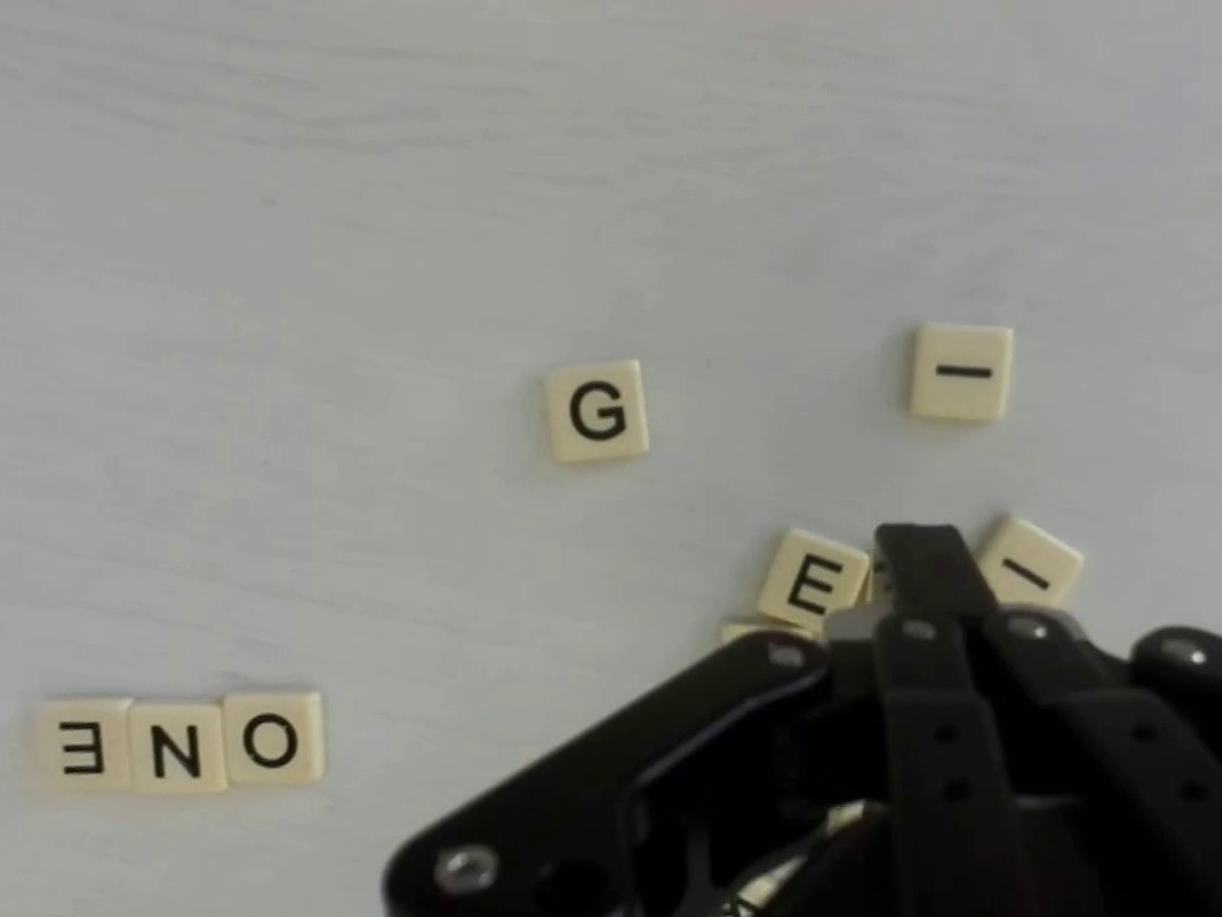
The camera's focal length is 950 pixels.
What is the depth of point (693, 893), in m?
0.105
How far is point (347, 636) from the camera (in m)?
0.197
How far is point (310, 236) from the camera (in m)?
0.183
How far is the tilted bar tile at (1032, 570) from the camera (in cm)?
19.2
